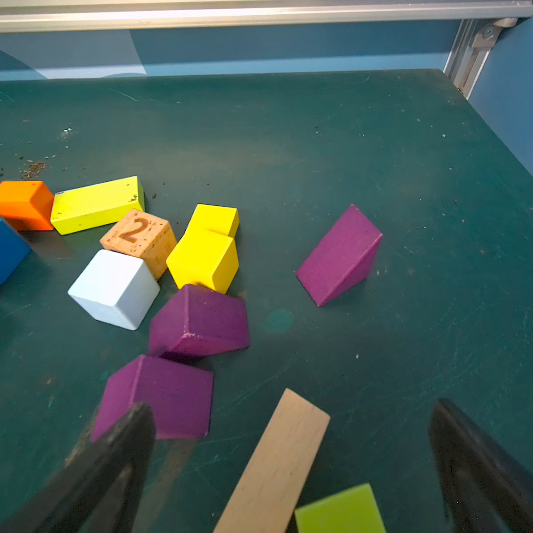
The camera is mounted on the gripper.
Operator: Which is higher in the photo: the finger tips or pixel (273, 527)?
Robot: the finger tips
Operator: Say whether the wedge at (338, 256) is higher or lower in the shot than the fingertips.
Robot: higher
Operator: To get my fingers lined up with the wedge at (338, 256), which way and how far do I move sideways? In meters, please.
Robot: 0.032 meters right
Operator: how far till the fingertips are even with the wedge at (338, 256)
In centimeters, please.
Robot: about 10.5 centimeters
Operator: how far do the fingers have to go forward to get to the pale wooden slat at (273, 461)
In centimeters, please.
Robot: about 1.7 centimeters
